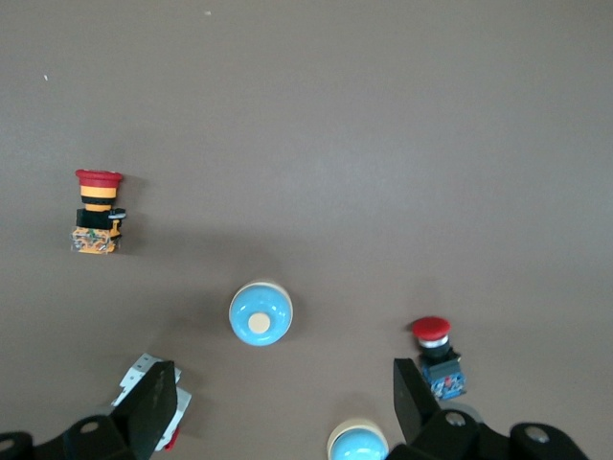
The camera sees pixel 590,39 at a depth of 15.1 inches.
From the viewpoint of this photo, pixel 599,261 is 15.8 inches away.
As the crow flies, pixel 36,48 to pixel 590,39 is 21.8 inches.
